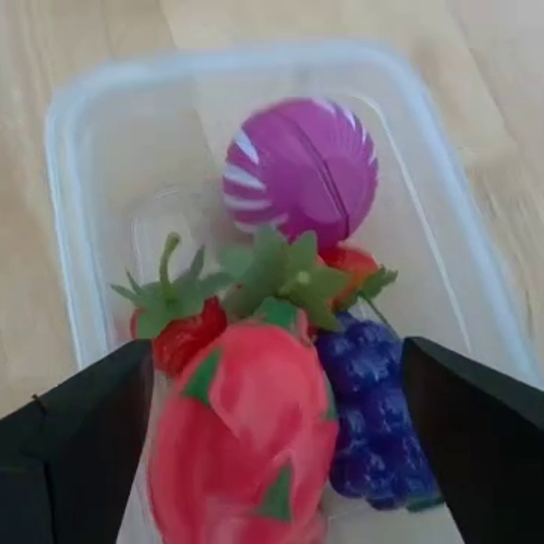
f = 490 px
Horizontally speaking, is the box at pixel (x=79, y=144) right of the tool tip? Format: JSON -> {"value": false}
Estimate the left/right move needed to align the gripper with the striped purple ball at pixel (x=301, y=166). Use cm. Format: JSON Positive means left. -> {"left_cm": -1.2}
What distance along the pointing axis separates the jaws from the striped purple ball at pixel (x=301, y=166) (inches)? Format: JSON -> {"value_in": 2.3}
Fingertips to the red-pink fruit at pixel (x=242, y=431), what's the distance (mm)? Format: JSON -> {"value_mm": 19}
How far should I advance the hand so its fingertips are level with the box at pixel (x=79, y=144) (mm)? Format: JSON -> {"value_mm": 105}
